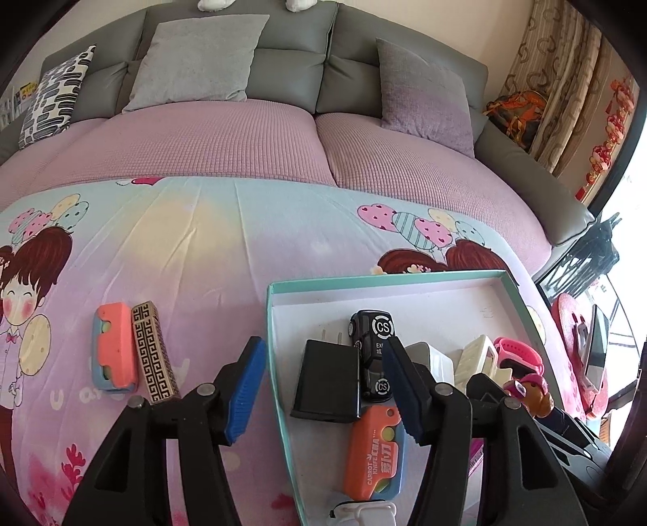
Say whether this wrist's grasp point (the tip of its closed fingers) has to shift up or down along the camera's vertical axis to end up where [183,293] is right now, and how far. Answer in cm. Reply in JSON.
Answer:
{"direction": "up", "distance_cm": 2.3}

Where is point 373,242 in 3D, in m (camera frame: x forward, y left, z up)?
(0.276, -0.058, 0.041)

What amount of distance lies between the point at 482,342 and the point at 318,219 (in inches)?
8.53

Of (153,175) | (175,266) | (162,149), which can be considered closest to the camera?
(175,266)

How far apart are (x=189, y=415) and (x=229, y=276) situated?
160 millimetres

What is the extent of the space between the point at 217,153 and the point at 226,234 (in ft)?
0.70

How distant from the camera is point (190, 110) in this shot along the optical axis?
455 mm

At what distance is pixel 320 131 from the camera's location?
62.3cm

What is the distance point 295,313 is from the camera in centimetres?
20.0

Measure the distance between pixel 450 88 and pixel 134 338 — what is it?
1.07m

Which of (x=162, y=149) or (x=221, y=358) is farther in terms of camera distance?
(x=162, y=149)

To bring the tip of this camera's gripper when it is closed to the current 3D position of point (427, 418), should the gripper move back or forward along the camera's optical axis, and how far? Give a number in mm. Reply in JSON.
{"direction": "back", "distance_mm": 63}

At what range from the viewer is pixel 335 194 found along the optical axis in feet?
1.08

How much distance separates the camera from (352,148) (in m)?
0.49

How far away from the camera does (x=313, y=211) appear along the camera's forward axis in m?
0.29

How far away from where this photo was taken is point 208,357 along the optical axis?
6.48 inches

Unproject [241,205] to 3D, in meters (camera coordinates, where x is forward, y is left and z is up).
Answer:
(0.268, 0.093, 0.084)

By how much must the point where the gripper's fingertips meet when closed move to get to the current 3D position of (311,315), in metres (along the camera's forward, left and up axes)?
(0.071, 0.009, 0.005)

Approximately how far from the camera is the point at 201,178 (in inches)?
11.59

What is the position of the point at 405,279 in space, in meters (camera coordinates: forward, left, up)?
(0.216, -0.075, 0.000)

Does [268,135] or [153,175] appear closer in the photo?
[153,175]

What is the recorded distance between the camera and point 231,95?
1.761 feet

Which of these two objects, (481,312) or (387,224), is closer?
(481,312)

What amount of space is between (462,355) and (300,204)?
246 mm

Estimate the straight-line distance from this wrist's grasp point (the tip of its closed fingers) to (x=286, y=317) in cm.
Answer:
7.1

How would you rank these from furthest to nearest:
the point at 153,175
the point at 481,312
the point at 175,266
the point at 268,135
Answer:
the point at 268,135 → the point at 153,175 → the point at 481,312 → the point at 175,266

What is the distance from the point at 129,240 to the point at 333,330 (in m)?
0.23
